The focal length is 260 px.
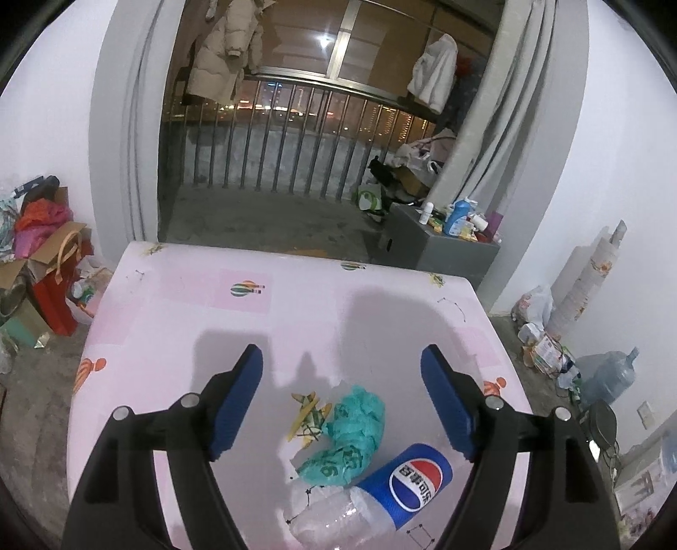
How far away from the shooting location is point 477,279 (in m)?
1.262

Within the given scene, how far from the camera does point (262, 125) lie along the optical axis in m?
1.758

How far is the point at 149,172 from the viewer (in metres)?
0.812

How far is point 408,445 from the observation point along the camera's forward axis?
23.8 centimetres

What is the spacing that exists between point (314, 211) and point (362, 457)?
190.8 cm

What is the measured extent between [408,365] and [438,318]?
135 mm

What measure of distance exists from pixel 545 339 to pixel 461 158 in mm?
1070

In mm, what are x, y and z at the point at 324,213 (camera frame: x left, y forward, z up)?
(112, 1951, 550)

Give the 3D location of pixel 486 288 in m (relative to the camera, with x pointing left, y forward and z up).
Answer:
(-0.860, 1.337, -0.023)

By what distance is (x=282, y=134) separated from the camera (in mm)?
1838

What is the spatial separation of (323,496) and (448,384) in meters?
0.195

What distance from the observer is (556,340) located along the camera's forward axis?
1.142 meters

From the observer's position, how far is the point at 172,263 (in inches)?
14.87

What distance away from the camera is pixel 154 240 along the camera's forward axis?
3.315 ft

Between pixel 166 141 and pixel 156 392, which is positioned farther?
pixel 166 141

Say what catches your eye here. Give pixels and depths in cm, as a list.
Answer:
- blue pepsi label (381, 495): 14.5 cm
- crumpled teal bag (355, 435): 19.9 cm
- pink tabletop (295, 305): 37.6 cm

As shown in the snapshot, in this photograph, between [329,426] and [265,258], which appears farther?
[265,258]
